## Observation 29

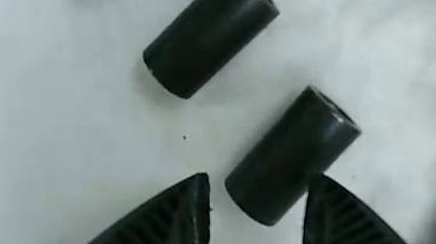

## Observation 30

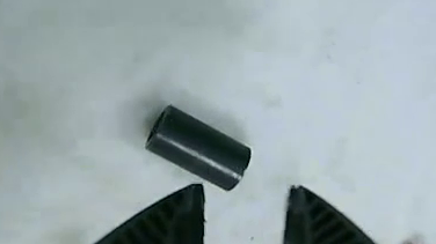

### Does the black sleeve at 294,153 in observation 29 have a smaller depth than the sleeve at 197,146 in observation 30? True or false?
true

